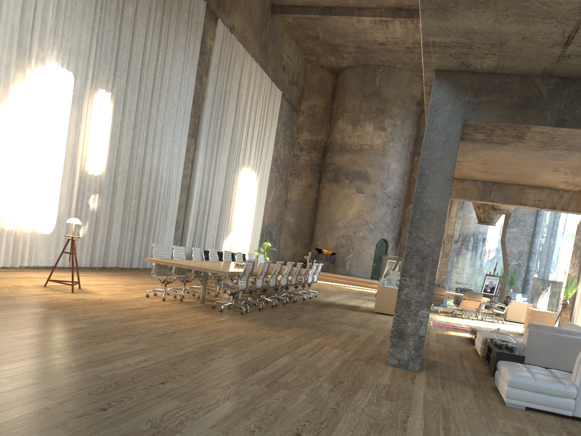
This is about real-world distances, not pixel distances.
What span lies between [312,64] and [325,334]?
2399 centimetres

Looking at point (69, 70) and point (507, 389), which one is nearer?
point (507, 389)

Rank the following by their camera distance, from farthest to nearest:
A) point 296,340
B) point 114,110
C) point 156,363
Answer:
point 114,110 → point 296,340 → point 156,363

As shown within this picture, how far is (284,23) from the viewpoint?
25.6 meters

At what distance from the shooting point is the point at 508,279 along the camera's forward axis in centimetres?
1949

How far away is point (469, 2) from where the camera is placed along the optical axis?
5168 millimetres

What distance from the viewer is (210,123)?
751 inches

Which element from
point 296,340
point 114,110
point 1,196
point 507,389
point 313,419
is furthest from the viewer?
point 114,110

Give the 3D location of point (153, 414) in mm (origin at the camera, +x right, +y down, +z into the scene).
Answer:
(-989, 1409, 3600)

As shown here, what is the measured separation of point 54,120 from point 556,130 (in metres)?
9.91

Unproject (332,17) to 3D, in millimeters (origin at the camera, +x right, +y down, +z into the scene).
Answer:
(1764, -8347, 23283)

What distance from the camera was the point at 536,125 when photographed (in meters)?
6.54

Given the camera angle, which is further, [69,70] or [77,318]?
[69,70]

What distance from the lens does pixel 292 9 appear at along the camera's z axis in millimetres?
23625

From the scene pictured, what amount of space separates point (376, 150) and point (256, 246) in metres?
8.49

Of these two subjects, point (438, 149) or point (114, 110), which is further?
point (114, 110)

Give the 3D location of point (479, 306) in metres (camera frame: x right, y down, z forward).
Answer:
(6.00, 2.81, 16.25)

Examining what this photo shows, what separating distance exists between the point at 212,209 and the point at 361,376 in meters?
14.9

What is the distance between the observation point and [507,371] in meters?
5.63

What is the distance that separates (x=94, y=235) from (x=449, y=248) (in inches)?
504

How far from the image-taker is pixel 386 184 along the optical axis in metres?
28.5

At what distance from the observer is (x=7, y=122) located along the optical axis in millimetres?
10577

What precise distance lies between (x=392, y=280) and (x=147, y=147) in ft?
39.0
